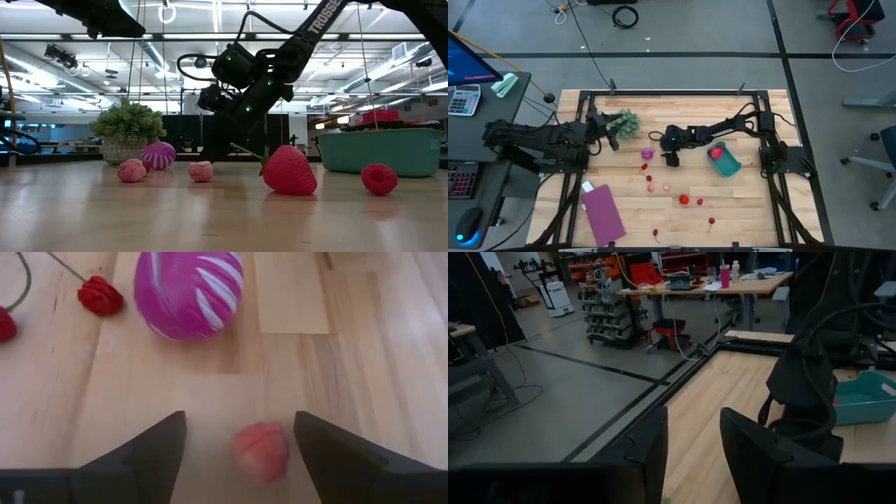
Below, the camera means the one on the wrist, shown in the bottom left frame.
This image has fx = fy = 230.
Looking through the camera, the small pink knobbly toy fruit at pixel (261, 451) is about 9.6 centimetres away.
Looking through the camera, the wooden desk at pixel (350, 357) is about 12.2 centimetres away.
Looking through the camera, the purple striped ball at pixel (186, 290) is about 9.2 centimetres away.
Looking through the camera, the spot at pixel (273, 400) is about 11.1 centimetres away.
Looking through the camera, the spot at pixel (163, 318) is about 9.7 centimetres away.
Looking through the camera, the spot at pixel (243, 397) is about 11.1 centimetres away.
